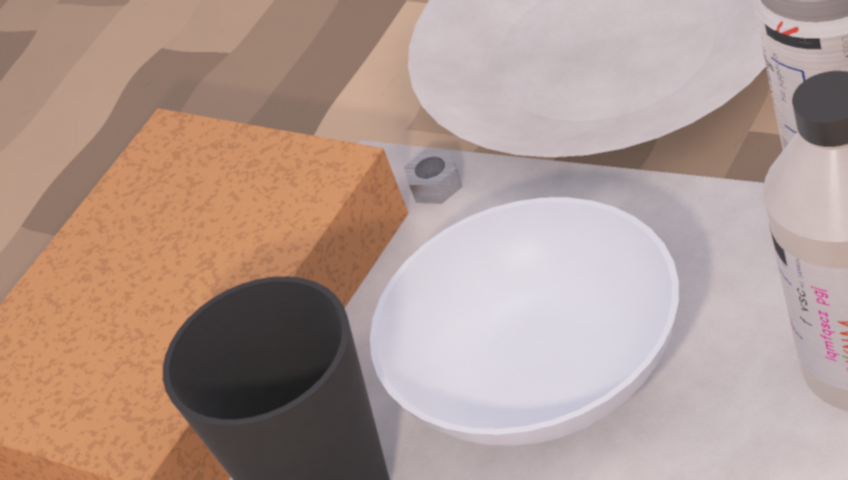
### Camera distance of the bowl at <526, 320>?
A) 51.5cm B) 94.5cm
B

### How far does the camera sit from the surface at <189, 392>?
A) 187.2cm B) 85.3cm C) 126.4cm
B

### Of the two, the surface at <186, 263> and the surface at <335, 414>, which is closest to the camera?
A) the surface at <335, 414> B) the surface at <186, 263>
A

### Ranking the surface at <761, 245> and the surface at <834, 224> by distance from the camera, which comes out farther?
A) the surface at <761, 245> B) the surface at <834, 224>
A

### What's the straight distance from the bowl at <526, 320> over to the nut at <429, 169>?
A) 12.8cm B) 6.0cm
A

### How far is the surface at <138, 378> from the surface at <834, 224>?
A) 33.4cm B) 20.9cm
A

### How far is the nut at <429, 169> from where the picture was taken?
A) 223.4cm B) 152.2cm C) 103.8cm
C

